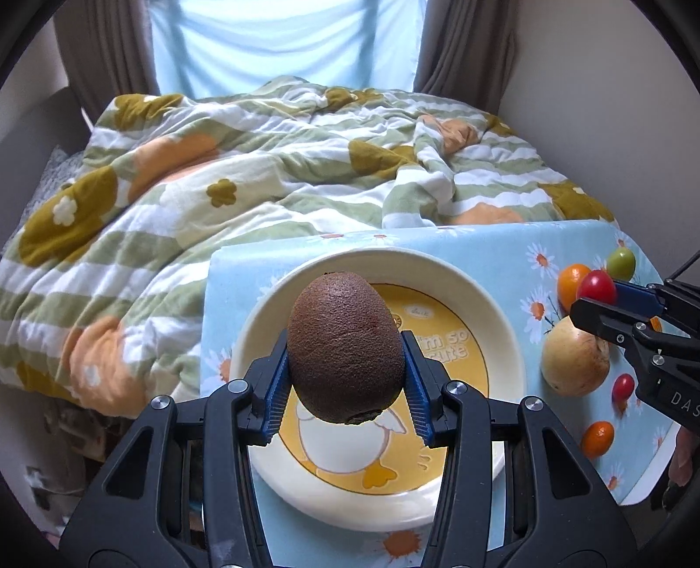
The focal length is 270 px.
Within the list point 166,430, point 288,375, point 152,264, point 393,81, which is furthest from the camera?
point 393,81

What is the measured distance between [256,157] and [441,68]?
1.06 meters

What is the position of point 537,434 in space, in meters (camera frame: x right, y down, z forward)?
(0.052, 0.046, 0.050)

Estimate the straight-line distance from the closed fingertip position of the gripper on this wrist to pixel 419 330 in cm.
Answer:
9.0

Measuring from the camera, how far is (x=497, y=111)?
3.581ft

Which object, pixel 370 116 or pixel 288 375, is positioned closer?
pixel 288 375

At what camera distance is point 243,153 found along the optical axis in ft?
2.04

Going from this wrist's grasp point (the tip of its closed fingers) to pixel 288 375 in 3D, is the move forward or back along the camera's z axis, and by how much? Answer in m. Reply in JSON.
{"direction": "back", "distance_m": 0.031}

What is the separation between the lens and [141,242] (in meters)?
0.42

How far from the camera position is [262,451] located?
0.12 m

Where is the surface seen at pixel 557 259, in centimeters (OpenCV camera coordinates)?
(26.4, -1.0, 26.6)

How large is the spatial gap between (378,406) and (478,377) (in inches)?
5.03

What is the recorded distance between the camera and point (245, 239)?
18.10 inches

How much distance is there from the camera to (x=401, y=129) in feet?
2.43

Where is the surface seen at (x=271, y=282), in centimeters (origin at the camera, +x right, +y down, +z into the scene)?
(-6.6, 1.3, 22.6)

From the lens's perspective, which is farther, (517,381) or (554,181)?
(554,181)

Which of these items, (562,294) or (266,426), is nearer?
(266,426)

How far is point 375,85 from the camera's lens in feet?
3.87

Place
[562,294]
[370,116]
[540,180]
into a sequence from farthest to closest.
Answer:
1. [370,116]
2. [540,180]
3. [562,294]

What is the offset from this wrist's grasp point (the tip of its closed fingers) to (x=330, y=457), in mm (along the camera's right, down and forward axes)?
(-11, 89, 14)

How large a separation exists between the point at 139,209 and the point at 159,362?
32.8 centimetres

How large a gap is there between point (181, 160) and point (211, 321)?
0.55m

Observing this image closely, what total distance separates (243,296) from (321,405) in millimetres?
151

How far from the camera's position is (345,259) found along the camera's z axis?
203 mm

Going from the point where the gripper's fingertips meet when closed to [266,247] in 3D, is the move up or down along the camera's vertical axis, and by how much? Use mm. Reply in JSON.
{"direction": "up", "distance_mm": 54}

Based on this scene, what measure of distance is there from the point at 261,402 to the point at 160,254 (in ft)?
1.66

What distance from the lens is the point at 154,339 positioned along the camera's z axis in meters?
0.34
